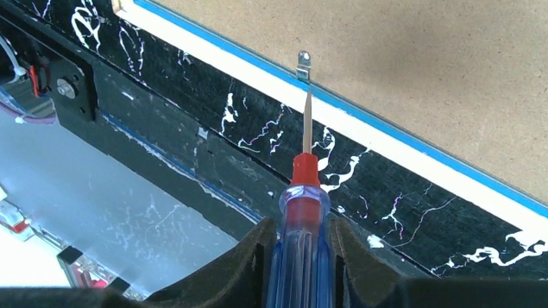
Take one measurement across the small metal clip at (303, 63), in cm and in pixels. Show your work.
True size ≈ 1.6 cm
Endpoints: (302, 79), (305, 51)
Size in pixels = √((305 - 302)² + (79 - 51)²) = 28 px
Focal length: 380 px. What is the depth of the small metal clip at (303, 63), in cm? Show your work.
Depth = focal length × true size / size in pixels = 380 × 1.6 / 28 = 21.7 cm
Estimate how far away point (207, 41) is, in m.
0.219
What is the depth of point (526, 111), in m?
0.173
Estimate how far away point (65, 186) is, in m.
0.515
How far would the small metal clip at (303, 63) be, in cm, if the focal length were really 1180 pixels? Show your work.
Depth = focal length × true size / size in pixels = 1180 × 1.6 / 28 = 67.4 cm
